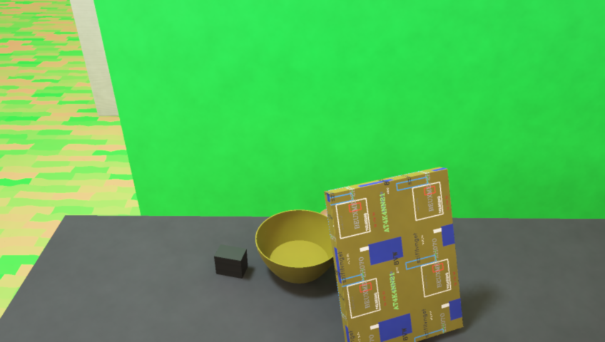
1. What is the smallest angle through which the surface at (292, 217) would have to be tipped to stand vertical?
Approx. 15°
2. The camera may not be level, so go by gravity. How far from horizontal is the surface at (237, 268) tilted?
Approx. 90°
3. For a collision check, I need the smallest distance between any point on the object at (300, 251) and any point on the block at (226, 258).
Approx. 16 mm
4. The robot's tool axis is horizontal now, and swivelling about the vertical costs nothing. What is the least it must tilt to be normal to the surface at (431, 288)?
Approx. 25°
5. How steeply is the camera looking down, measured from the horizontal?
Approx. 34°
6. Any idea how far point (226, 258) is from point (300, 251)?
Approx. 111 mm
